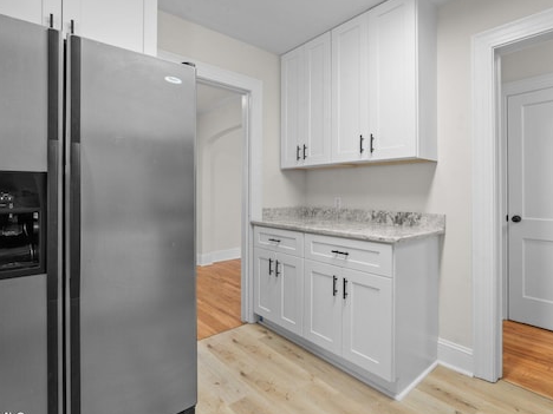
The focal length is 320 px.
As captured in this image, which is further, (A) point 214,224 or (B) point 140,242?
(A) point 214,224

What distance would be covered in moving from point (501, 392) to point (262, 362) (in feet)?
4.93

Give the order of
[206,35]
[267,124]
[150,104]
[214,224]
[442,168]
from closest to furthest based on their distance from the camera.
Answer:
[150,104]
[442,168]
[206,35]
[267,124]
[214,224]

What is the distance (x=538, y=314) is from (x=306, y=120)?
8.78 ft

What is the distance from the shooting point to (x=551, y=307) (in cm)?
264

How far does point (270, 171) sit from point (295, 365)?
65.9 inches

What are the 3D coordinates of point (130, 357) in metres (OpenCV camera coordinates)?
(-0.65, 0.67, 1.51)

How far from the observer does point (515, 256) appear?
284 cm

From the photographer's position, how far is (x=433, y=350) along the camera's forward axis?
220cm

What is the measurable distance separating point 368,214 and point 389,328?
3.65 feet

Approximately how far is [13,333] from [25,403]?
0.28 meters

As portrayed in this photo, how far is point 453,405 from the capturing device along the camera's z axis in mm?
1804

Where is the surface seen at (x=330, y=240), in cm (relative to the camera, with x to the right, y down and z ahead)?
(37, 22, 216)

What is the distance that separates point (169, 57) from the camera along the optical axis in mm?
2371

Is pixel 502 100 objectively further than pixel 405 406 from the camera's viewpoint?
Yes

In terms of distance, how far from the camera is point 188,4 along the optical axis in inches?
89.9

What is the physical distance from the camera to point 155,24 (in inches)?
77.8

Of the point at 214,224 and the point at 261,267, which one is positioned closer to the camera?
the point at 261,267

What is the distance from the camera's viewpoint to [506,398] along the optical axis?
183 centimetres

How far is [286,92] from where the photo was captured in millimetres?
3020

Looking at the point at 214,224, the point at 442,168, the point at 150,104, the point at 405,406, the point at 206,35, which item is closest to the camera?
the point at 150,104

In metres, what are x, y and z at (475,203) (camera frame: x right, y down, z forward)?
(1.31, -0.03, 2.00)

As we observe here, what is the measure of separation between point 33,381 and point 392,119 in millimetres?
2313
